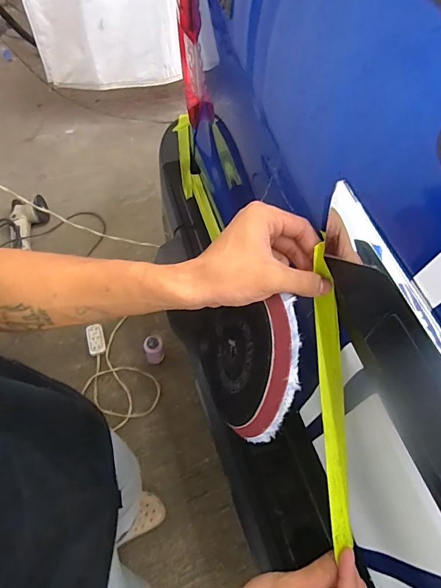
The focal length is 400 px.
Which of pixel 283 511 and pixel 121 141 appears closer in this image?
pixel 283 511

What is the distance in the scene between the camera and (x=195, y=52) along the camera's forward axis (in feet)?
2.255

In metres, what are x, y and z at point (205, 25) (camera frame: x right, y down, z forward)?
(-0.053, -0.944, 1.396)

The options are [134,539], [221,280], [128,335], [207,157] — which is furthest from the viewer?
[128,335]

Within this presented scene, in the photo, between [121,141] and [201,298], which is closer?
[201,298]

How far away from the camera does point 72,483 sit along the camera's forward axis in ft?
1.405

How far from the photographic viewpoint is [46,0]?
1623 millimetres

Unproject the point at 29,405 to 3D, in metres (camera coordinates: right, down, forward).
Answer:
(-0.175, 0.103, 0.365)

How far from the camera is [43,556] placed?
0.377 meters

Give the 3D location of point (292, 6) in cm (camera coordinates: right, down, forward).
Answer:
(22.6, -89.8, 123.7)

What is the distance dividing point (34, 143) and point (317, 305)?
83.73 inches

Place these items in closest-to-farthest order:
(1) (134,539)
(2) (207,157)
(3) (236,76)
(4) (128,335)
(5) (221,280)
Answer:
(5) (221,280) → (2) (207,157) → (1) (134,539) → (4) (128,335) → (3) (236,76)

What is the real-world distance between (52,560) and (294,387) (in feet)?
1.023

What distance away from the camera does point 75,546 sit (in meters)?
0.434

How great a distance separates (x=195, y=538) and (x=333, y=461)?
1.137 m

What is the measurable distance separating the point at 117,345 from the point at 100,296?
119.5 centimetres

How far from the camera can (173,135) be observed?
0.932 meters

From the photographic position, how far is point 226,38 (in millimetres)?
1542

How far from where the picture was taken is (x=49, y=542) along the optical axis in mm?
385

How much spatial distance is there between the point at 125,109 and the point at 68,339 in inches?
52.71

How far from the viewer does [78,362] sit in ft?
4.799

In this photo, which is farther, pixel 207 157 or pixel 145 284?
pixel 207 157

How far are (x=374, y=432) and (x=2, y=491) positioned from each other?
14.53 inches
